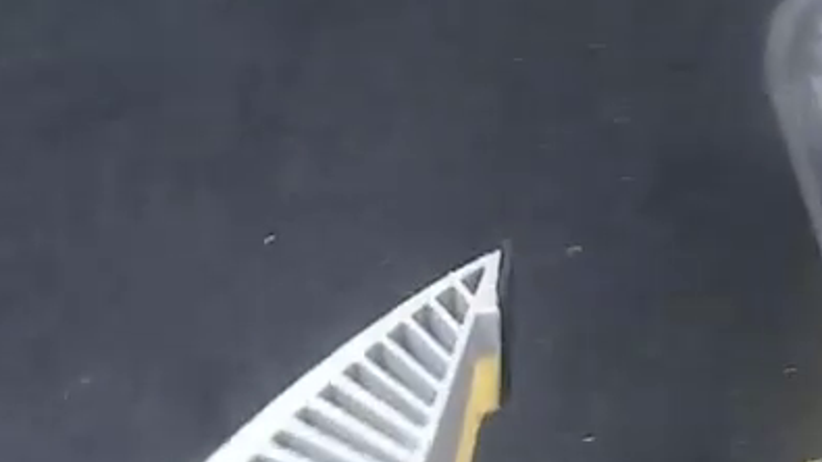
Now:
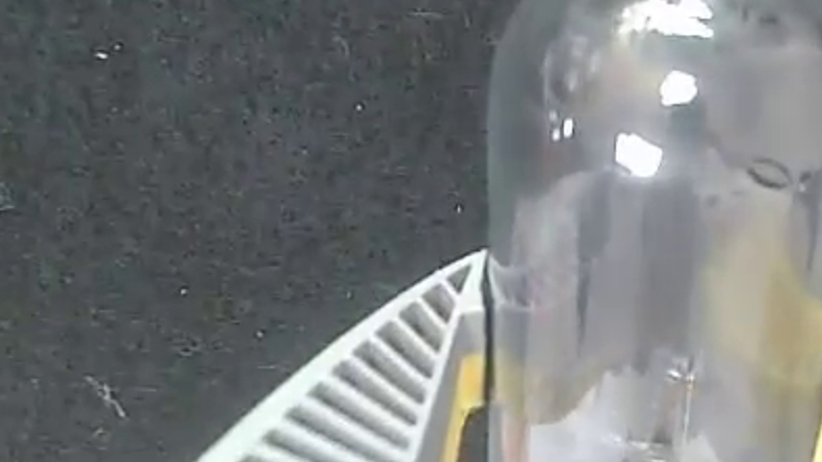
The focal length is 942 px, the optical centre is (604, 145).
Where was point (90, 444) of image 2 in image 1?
out of view
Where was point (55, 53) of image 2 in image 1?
out of view
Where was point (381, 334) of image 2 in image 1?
on the gripper
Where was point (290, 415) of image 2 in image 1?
on the gripper
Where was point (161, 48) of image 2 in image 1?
out of view
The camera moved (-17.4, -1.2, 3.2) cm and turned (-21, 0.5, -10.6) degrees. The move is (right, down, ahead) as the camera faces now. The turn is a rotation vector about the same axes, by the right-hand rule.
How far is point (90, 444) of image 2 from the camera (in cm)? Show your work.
Same point in image 1: out of view, so can't triangulate
Estimated depth ≈ 21.3 cm
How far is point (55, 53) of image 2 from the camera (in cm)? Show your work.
Same point in image 1: out of view, so can't triangulate
Estimated depth ≈ 17.9 cm
